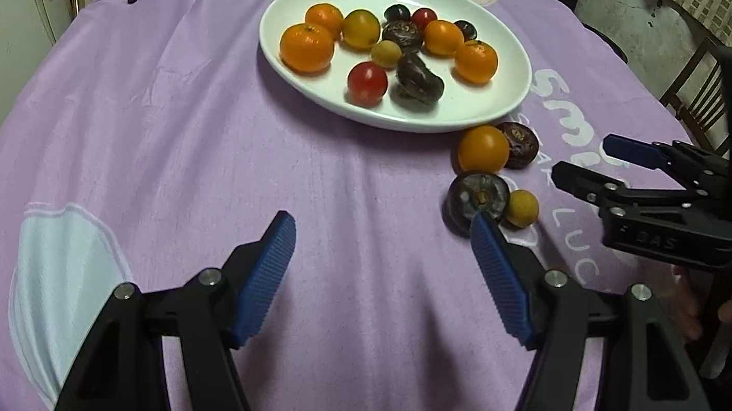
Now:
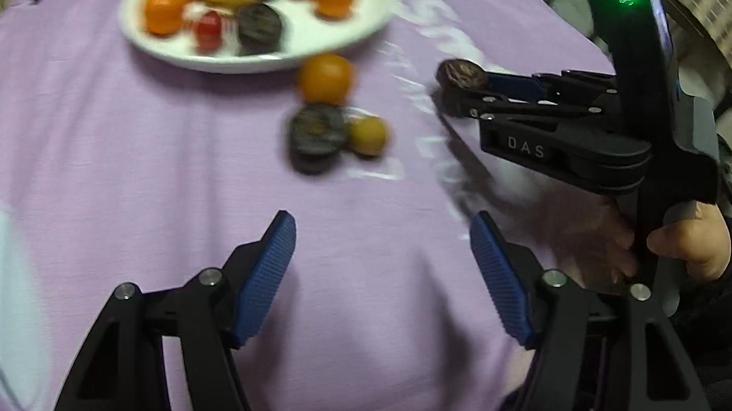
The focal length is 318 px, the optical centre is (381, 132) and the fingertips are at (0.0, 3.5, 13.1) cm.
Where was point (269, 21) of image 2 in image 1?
[428, 83]
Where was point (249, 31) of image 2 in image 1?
[411, 91]
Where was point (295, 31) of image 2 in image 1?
[444, 94]
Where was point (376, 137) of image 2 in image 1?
[531, 211]
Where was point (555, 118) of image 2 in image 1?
[678, 208]
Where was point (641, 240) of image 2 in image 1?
[711, 310]
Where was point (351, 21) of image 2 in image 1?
[491, 90]
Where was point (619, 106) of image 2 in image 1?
[721, 190]
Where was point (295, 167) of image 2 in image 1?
[453, 230]
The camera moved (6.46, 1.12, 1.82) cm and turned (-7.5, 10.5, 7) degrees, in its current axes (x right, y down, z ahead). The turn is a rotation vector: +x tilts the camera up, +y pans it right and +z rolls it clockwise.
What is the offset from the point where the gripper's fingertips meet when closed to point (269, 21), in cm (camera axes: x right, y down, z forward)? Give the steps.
Match in image 1: (428, 83)
Lens distortion: too large to triangulate
Depth ≈ 20.5 cm
Right of the camera ≈ -8.0 cm
Down from the camera ≈ -7.9 cm
Offset = (right, down, depth) - fingertips = (-8.0, -7.9, 20.5) - (0.0, 3.5, 13.1) = (-8.0, -11.4, 7.4) cm
Would the fingertips close on that exact spot? no
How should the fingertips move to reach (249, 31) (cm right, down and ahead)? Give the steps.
Match in image 1: (411, 91)
Lens distortion: too large to triangulate
Depth ≈ 19.6 cm
Right of the camera ≈ -9.1 cm
Down from the camera ≈ -6.9 cm
Offset = (right, down, depth) - fingertips = (-9.1, -6.9, 19.6) - (0.0, 3.5, 13.1) = (-9.1, -10.4, 6.5) cm
Would the fingertips close on that exact spot? no
